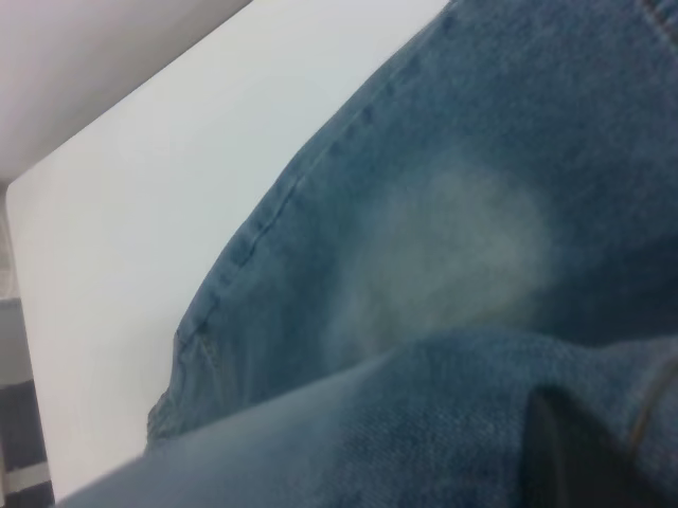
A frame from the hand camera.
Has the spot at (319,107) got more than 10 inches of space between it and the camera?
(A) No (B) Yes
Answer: (B)
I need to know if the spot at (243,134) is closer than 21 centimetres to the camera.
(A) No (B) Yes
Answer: (A)
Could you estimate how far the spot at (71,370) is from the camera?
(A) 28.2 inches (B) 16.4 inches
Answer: (A)
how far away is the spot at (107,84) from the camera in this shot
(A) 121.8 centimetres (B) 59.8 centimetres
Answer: (B)
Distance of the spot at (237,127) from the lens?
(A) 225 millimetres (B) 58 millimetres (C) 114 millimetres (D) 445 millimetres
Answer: (D)
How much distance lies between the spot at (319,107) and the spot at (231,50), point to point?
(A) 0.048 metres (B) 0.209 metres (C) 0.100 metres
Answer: (C)
